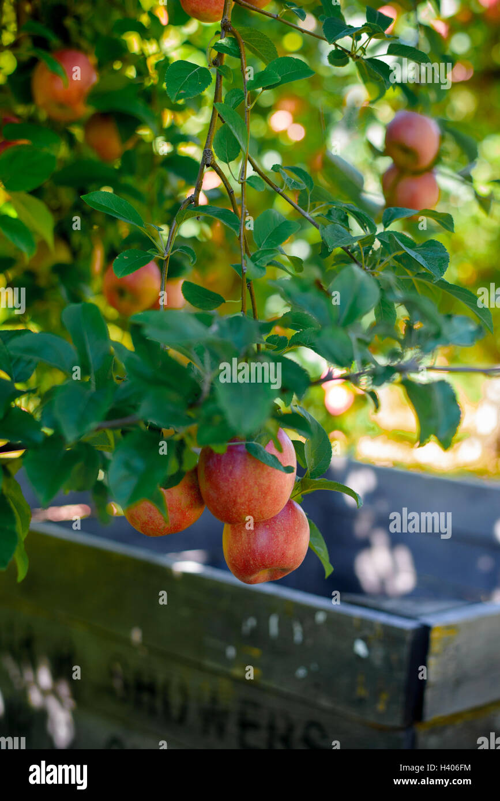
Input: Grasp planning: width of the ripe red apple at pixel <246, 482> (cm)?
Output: 7.2
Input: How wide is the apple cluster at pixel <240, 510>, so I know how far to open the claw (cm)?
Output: 13.4
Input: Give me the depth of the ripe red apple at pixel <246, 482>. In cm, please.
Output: 85.5
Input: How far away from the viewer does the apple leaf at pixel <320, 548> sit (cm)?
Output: 100.3
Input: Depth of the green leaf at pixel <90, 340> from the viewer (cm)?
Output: 80.7
